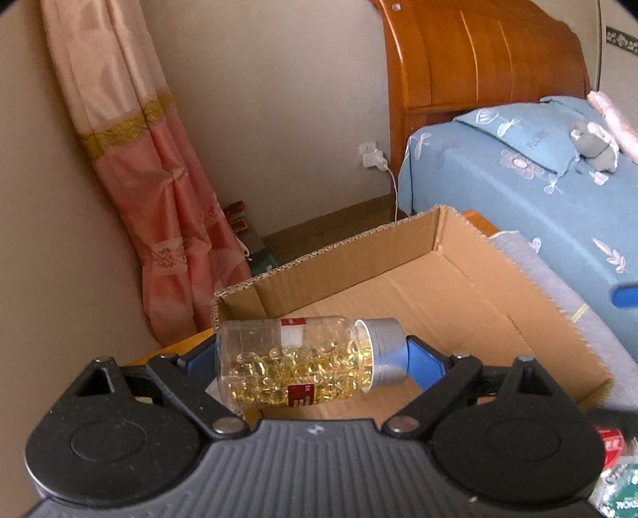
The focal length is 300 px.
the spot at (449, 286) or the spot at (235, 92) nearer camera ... the spot at (449, 286)
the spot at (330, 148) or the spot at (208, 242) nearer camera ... the spot at (208, 242)
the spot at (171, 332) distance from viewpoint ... 62.8 centimeters
